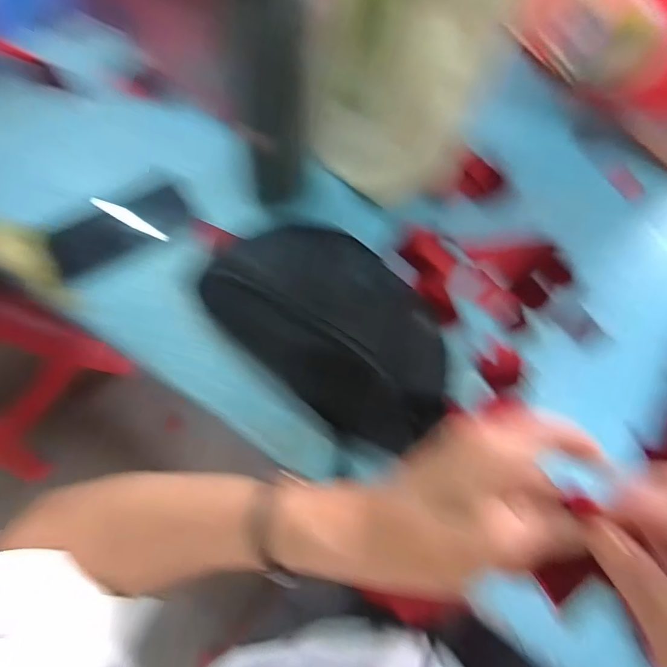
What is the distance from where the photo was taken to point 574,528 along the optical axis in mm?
204

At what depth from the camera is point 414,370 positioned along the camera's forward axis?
0.37 m

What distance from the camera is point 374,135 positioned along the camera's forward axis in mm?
442

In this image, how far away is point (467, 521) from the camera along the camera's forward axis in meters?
0.18

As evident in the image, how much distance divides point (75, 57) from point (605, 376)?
73.9 cm

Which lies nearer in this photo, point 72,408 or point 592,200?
point 592,200

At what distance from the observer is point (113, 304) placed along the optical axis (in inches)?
17.07

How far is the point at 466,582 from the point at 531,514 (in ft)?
0.16

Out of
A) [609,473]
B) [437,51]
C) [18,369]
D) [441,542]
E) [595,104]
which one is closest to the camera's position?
[441,542]

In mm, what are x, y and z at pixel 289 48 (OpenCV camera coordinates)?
(-42, -274, 416)

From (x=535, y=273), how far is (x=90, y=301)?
1.538 ft

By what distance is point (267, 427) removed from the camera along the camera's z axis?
1.250 feet

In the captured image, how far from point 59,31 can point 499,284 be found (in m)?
0.65

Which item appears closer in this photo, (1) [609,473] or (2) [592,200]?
(1) [609,473]

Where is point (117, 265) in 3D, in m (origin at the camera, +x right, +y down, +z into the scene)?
(-0.227, -0.071, 0.455)

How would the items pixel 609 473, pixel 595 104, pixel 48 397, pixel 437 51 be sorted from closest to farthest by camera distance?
pixel 609 473
pixel 437 51
pixel 595 104
pixel 48 397

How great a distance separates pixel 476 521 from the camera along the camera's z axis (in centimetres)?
18.5

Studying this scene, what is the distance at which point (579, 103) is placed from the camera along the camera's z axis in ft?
1.80

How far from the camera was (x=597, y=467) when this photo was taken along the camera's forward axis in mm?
226

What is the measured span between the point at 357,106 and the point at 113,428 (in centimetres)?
100.3

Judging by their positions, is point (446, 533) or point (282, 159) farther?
point (282, 159)

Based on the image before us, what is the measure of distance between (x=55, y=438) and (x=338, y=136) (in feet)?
3.17

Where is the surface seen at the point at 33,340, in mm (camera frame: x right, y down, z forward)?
(-608, 14, 879)
